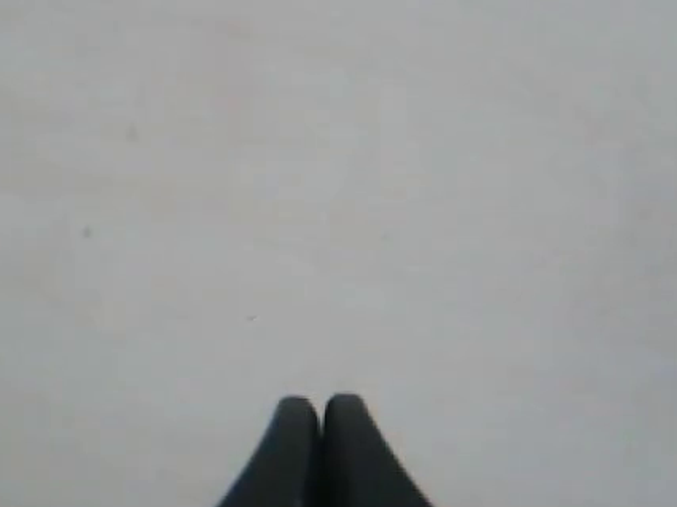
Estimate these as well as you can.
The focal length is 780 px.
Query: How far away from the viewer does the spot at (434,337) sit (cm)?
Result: 36.4cm
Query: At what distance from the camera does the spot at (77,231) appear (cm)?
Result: 36.6cm
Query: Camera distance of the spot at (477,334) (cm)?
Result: 36.5cm
